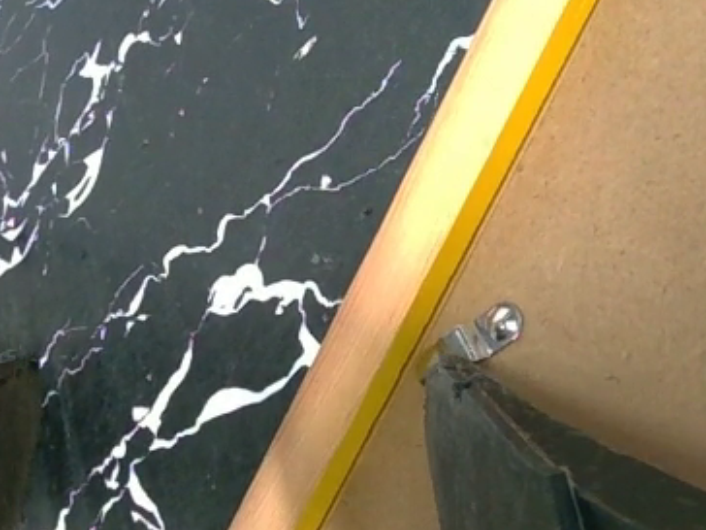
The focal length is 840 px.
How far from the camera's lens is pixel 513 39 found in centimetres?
15.3

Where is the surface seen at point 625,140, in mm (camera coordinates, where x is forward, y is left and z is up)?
(143, -44, 20)

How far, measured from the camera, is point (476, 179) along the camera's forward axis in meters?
0.15

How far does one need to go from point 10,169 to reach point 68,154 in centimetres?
4.3

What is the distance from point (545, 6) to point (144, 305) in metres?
0.14

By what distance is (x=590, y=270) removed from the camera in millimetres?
143

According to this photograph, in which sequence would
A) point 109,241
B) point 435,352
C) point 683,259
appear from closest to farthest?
1. point 683,259
2. point 435,352
3. point 109,241

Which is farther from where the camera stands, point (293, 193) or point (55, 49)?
point (55, 49)

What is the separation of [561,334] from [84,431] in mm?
162

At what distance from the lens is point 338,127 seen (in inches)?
7.87

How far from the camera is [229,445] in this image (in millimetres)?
207

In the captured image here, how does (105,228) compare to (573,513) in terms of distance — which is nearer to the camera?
(573,513)

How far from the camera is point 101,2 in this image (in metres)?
0.28

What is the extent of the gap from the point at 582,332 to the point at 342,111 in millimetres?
85

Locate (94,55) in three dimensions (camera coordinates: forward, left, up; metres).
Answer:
(0.282, 0.089, 0.072)

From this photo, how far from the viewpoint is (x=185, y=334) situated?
0.23 m

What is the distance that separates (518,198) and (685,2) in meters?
0.04

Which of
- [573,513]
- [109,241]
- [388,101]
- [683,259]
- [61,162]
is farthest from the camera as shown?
[61,162]

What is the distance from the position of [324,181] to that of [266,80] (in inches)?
1.48

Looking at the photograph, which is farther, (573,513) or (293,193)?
(293,193)

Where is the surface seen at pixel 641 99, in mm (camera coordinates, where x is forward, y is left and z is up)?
(142, -46, 27)

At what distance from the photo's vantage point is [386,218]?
0.552ft

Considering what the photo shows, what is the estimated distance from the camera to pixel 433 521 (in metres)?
0.16
